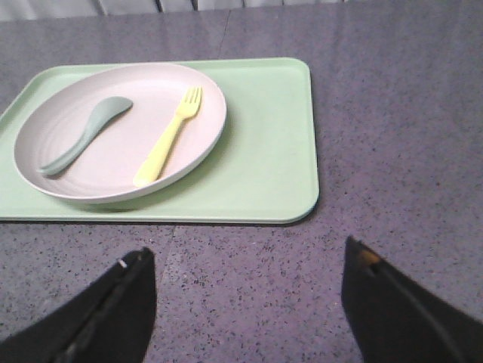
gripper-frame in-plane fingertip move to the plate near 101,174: 14.7cm left, 6.6cm down.
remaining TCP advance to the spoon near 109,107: 34.0cm.
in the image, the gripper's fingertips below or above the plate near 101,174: Below.
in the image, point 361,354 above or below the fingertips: Below.
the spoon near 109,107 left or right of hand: Left.
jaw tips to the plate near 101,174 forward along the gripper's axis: 26.1cm.
